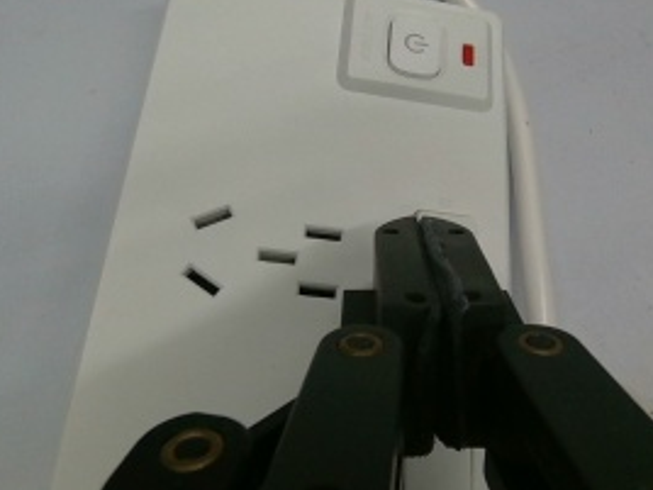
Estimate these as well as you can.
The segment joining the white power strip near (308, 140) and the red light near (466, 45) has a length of 4.9 centimetres.
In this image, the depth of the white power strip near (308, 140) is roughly 12.0 centimetres.
